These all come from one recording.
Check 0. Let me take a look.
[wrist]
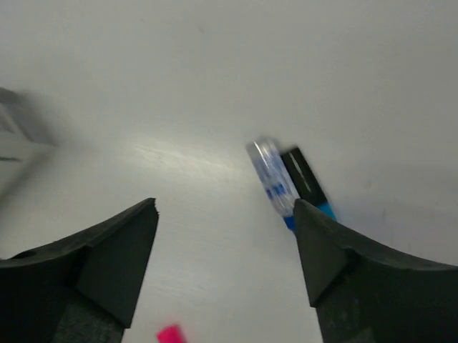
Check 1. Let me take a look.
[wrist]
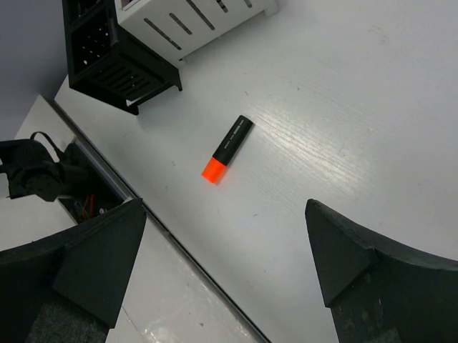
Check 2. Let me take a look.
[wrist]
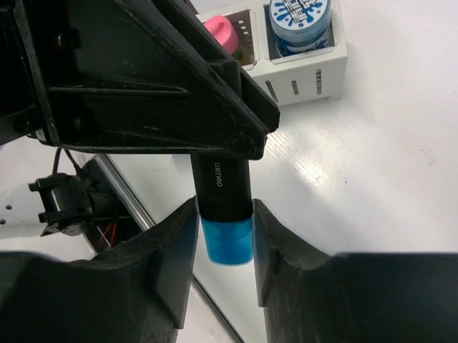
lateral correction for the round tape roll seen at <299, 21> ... right by 71 mm
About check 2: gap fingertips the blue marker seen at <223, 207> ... 16 mm
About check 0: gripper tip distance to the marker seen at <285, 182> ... 171 mm
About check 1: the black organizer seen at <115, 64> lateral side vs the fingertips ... left
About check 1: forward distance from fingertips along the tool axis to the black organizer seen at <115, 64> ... 276 mm
